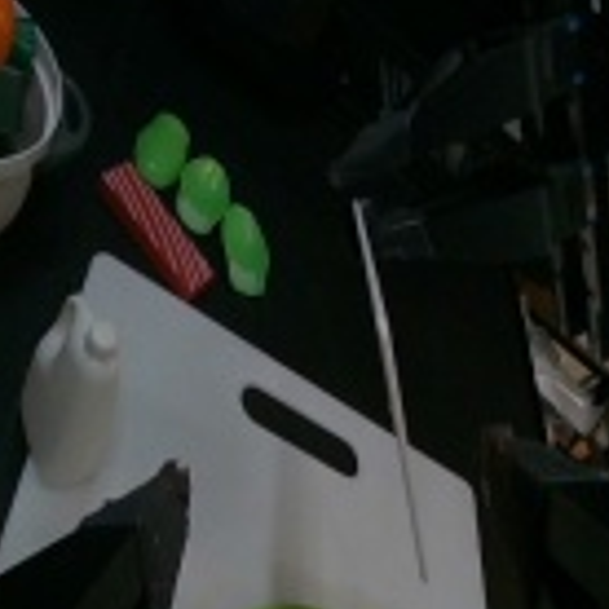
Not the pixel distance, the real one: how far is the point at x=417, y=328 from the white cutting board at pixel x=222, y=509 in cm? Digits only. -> 23.0
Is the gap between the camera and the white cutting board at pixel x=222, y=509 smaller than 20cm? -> No
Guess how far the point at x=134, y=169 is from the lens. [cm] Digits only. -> 41.6
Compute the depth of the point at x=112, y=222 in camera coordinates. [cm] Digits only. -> 39.9
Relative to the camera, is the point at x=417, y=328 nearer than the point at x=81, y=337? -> No
